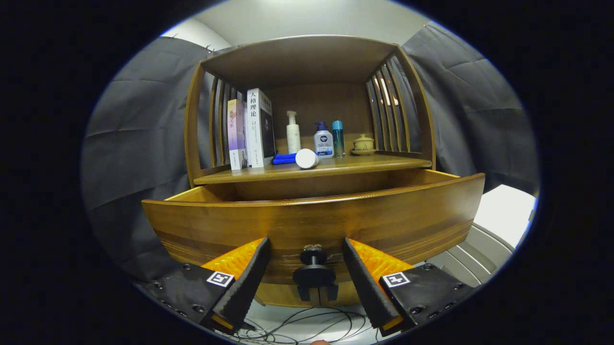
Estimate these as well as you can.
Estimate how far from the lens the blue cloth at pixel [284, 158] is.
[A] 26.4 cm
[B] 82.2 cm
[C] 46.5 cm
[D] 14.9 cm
[C] 46.5 cm
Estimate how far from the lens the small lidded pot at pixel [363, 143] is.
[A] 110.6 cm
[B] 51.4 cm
[B] 51.4 cm
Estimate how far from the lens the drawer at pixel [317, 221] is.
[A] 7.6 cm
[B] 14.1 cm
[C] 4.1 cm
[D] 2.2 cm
[B] 14.1 cm
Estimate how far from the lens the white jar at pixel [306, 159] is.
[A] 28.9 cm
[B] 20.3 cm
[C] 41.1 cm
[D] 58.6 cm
[A] 28.9 cm
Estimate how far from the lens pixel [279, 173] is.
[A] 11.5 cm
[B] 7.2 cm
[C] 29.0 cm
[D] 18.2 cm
[C] 29.0 cm
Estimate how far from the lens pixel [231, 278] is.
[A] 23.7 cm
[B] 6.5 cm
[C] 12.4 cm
[B] 6.5 cm
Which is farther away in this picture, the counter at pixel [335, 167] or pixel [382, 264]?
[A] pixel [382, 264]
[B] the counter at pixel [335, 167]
[B] the counter at pixel [335, 167]
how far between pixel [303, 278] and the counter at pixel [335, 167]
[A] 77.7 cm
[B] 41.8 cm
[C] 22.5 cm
[C] 22.5 cm
